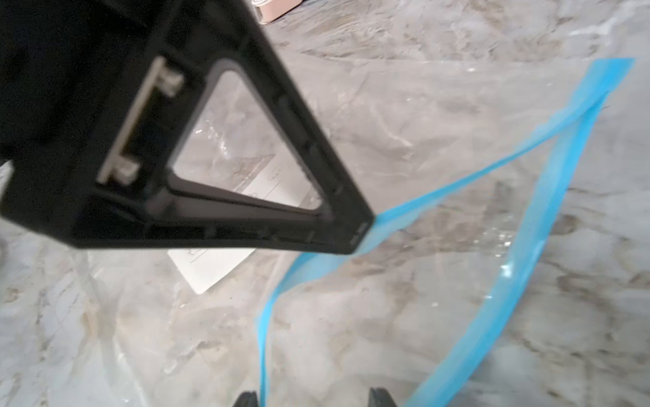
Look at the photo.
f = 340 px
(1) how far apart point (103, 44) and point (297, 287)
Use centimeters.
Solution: Somewhere around 15.9 cm.
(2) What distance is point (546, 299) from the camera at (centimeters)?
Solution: 16.1 cm.
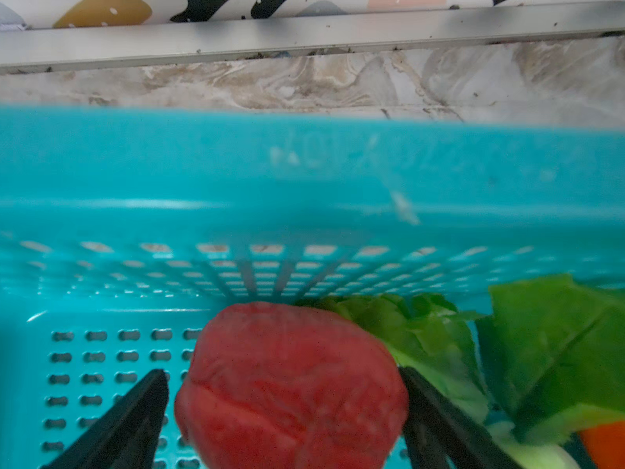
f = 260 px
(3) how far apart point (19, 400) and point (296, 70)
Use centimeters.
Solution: Somewhere around 20.5 cm.
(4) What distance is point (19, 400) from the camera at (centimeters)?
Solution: 10.4 cm.
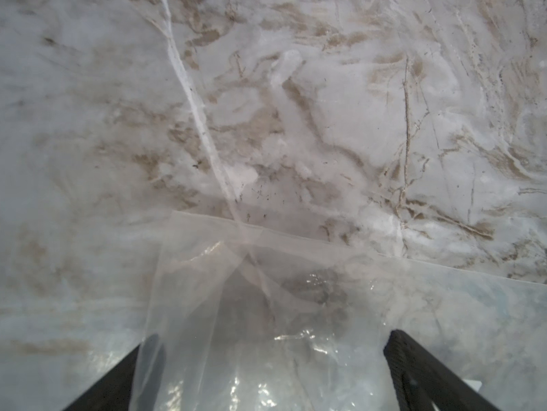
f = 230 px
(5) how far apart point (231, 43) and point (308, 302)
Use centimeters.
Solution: Somewhere around 15.0 cm.
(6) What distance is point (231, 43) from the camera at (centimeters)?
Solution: 14.3 cm.
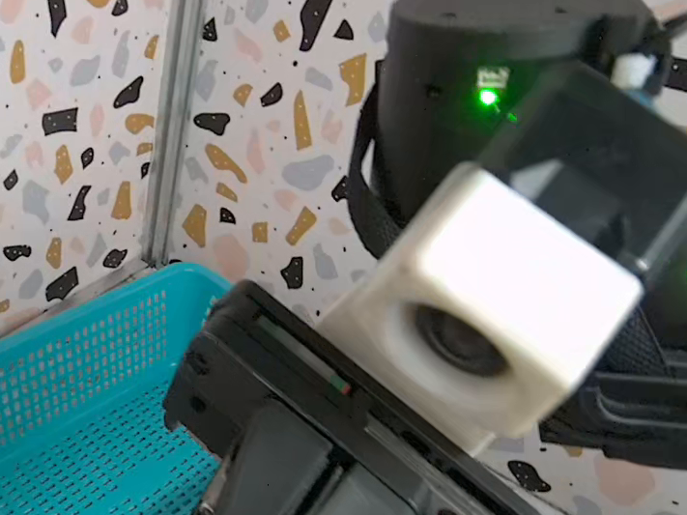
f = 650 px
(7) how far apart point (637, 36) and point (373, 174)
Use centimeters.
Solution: Somewhere around 7.2 cm.
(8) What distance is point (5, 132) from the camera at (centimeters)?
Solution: 60.2 cm.
